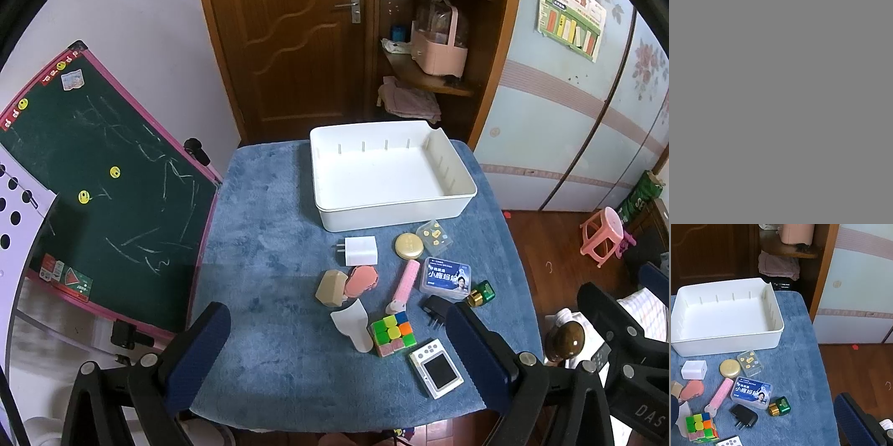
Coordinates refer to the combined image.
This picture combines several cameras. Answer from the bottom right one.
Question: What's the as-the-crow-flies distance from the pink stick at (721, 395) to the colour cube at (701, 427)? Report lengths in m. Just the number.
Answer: 0.097

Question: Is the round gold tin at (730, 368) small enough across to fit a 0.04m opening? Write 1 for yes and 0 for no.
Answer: 0

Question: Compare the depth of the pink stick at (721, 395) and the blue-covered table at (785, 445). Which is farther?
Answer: pink stick

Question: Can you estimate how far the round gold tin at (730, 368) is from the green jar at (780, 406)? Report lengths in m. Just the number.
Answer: 0.163

